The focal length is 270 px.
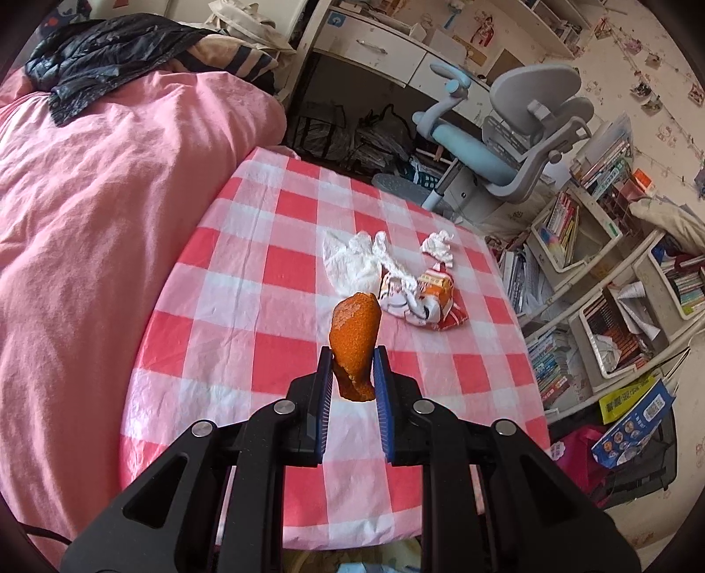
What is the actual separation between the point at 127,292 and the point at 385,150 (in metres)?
1.425

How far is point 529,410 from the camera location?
0.966 ft

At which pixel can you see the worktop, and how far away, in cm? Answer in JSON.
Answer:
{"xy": [247, 309], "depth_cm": 23.2}

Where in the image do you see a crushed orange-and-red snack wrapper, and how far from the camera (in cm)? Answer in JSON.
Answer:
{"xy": [425, 302], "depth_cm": 30.5}

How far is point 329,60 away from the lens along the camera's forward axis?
3.653ft

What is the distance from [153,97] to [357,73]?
1322mm

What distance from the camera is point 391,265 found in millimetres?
321

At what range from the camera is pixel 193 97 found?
12.80 inches

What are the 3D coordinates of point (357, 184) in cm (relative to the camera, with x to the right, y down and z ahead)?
(1.2, -17.7, 44.7)

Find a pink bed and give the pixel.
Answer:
[110, 199]

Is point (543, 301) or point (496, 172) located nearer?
point (496, 172)

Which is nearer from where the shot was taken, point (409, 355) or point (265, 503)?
point (265, 503)

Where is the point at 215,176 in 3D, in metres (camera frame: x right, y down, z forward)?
(-0.177, -0.144, 0.303)

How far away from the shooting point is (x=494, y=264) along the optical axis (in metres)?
0.490

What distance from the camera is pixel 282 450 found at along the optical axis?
0.064m

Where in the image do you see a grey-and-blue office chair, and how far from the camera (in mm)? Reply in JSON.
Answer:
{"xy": [507, 146], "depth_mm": 634}

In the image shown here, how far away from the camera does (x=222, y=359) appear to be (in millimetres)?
194

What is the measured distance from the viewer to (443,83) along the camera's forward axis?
0.845m

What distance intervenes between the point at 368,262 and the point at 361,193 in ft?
0.565

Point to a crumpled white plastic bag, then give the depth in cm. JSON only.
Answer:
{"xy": [353, 265], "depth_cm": 31.4}

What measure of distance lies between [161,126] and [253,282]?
0.917 ft

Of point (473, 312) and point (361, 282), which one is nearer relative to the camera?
point (361, 282)
